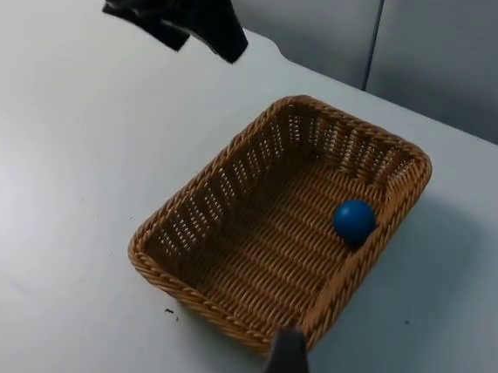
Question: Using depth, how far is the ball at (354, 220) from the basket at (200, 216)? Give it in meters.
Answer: 0.155 m

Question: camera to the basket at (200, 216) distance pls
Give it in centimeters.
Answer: 53.7 cm

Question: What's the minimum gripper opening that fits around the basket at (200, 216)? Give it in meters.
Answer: 0.192 m

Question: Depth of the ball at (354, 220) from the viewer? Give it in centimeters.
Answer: 53.2 cm

